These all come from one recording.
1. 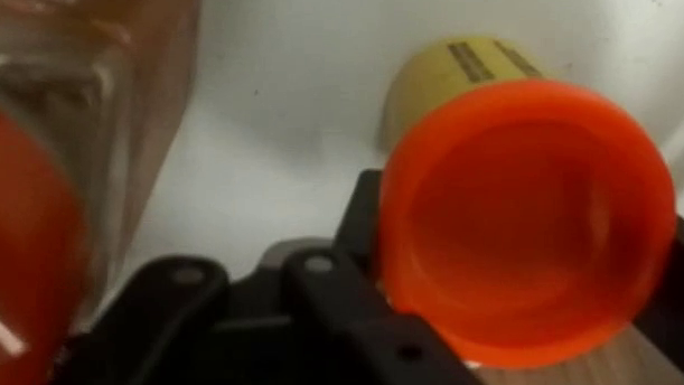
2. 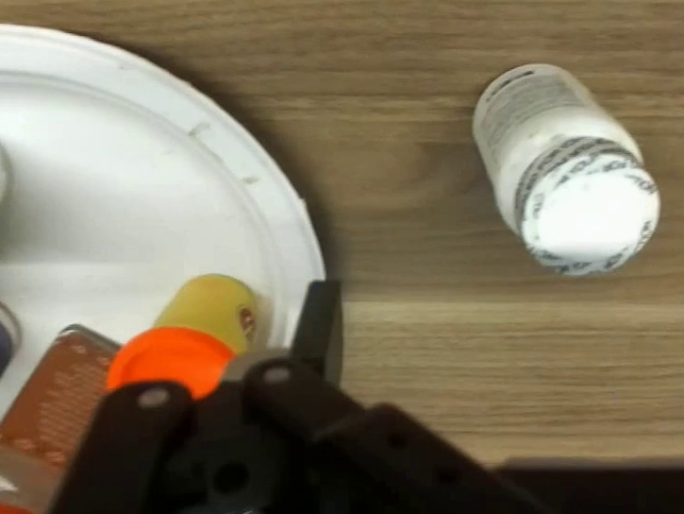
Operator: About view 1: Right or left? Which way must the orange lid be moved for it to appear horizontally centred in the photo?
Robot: left
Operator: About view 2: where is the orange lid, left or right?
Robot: left
